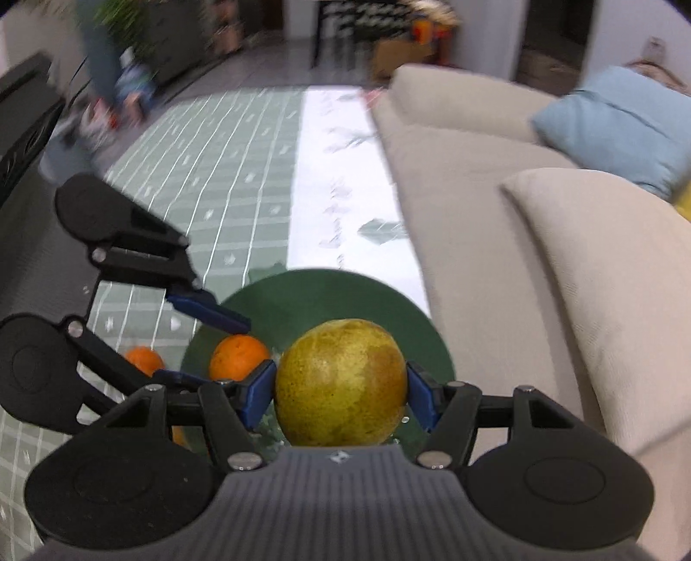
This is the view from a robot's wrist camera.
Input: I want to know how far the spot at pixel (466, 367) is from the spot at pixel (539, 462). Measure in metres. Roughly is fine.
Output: 0.27 metres
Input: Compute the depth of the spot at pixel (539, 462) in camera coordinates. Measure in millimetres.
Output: 49 millimetres
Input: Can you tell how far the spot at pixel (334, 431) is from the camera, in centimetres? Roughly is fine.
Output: 11 centimetres
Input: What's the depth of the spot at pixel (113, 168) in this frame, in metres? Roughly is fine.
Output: 0.57 metres
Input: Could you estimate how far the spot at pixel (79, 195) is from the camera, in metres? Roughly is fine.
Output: 0.12 metres
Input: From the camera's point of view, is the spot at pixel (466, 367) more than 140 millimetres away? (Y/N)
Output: Y
